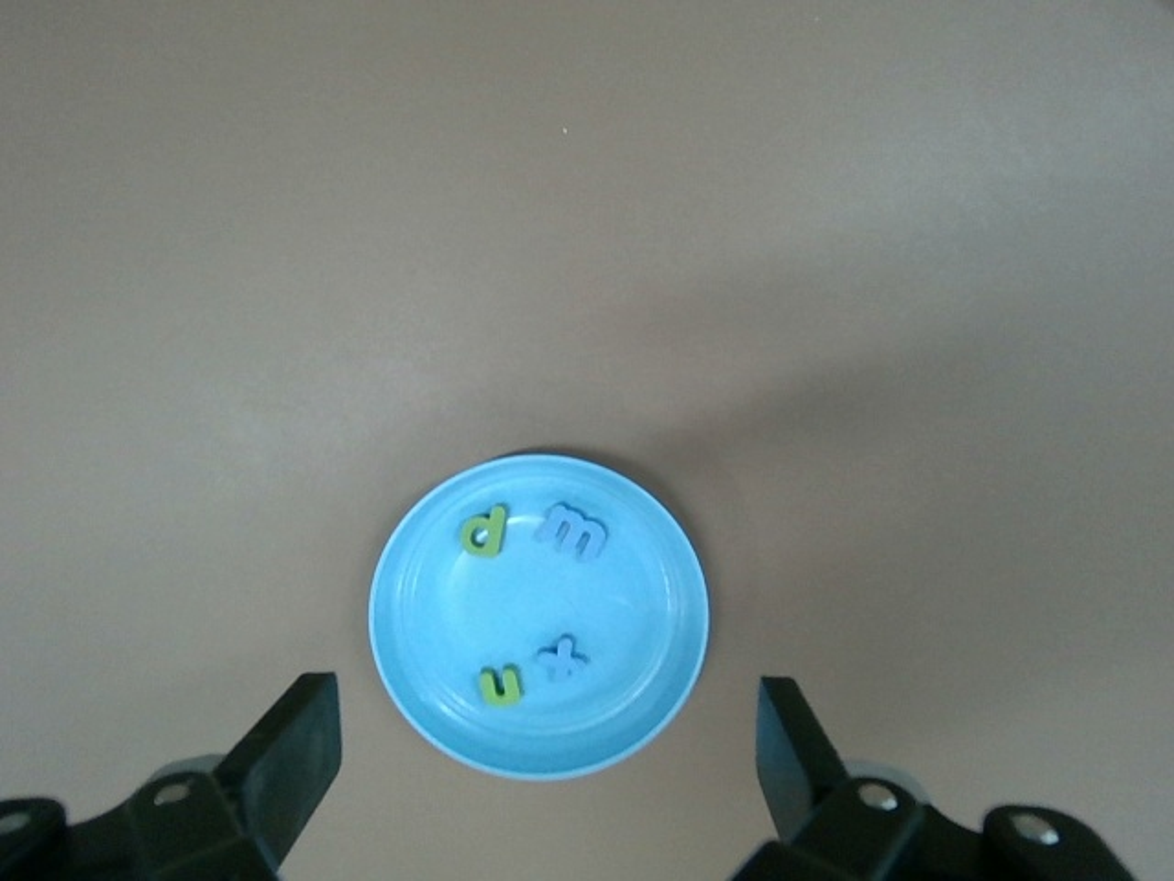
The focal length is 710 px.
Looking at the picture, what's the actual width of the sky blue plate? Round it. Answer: 20 cm
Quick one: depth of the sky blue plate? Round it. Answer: 44 cm
